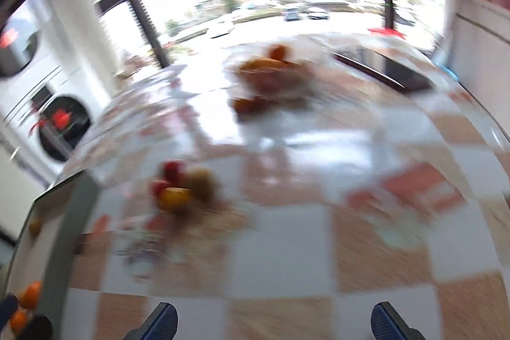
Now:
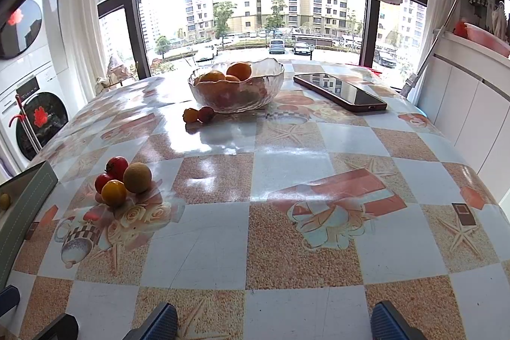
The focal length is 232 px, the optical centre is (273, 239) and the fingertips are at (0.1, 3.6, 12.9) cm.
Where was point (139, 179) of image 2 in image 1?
[202, 183]
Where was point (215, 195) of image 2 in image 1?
[285, 196]
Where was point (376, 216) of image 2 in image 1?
[439, 212]
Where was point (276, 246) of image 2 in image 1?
[355, 248]
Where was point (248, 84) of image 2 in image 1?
[294, 67]
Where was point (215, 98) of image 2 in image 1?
[260, 86]
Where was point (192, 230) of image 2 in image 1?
[271, 236]
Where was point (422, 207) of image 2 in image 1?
[478, 200]
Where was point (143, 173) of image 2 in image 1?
[203, 176]
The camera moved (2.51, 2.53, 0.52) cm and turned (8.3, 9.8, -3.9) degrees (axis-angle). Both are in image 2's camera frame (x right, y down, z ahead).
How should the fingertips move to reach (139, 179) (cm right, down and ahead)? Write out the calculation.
Same point in image 1: (202, 183)
Lens distortion: too large to triangulate
Depth ≈ 15.8 cm
Right of the camera ≈ -10.7 cm
Down from the camera ≈ -4.8 cm
From the fingertips = (right, down, depth) − fingertips = (-10.7, -4.8, 15.8) − (0.1, 3.6, 12.9) = (-10.8, -8.4, 2.9) cm
Between the fingers? no
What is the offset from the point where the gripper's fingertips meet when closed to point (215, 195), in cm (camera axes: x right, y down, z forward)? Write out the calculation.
Same point in image 1: (285, 196)
Lens distortion: small
With the camera's turn undone = (285, 196) rotated by (-8.3, -9.8, 3.9) degrees = (247, 230)
Disparity in y = 230 − 195 = 35 px
Pixels from centre = 230 − 239 = -9 px
Depth = (focal length × move down − pixels from centre × move ahead) ÷ disparity = (232 × 2.53 − (-9) × 0.52) ÷ 35 = (586.96 − (-4.68)) ÷ 35 = 591.64 ÷ 35 = 16.9 cm
Right of the camera ≈ -4.4 cm
Down from the camera ≈ -3.3 cm
From the fingertips = (right, down, depth) − fingertips = (-4.4, -3.3, 16.9) − (0.1, 3.6, 12.9) = (-4.5, -6.9, 4.0) cm
Between the fingers? no
